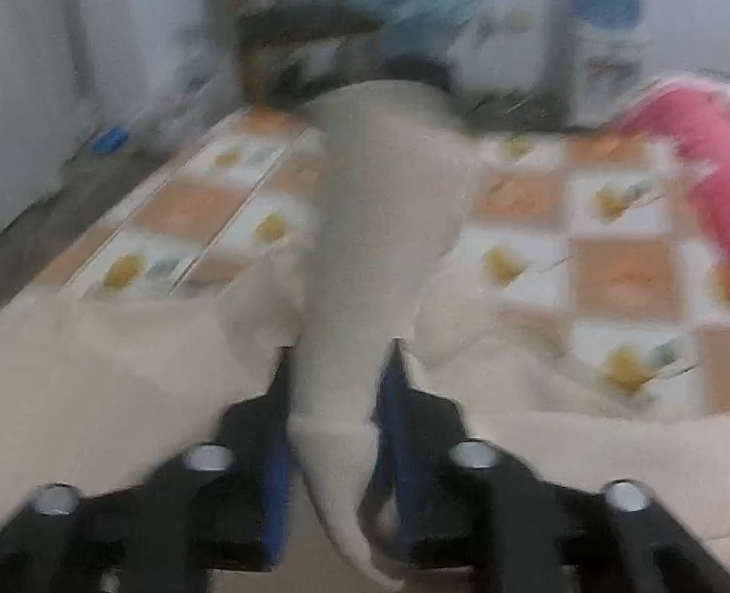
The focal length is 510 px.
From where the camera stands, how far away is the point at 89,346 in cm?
32.7

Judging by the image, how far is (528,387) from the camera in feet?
0.990

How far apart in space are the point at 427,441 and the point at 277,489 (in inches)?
1.06

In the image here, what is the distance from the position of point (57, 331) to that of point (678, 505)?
41.7cm

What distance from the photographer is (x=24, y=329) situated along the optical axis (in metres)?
0.326

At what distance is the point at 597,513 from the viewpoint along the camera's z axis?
0.067 m

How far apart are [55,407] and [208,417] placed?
10.6 centimetres

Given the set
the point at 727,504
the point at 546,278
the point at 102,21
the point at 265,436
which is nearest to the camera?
the point at 265,436

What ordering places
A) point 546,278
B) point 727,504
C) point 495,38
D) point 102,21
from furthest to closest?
point 495,38 → point 102,21 → point 546,278 → point 727,504

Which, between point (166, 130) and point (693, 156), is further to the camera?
point (166, 130)

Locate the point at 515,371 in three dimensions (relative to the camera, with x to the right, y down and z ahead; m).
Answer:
(0.094, 0.048, 0.308)

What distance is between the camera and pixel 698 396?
0.289 metres

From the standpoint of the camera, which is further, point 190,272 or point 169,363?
point 190,272

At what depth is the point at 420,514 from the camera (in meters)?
0.072

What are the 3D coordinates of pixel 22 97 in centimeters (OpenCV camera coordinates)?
(-112.0, -62.5, 130.2)

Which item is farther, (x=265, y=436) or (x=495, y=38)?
(x=495, y=38)

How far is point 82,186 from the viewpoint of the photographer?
1497 mm

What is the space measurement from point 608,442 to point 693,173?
35.7 centimetres

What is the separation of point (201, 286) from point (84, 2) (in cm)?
171.6

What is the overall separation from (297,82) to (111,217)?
5.542 feet

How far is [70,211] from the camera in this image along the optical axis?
138.8 cm

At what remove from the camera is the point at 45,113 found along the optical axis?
147.8 cm

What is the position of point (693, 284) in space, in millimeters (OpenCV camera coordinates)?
(273, -2, 362)
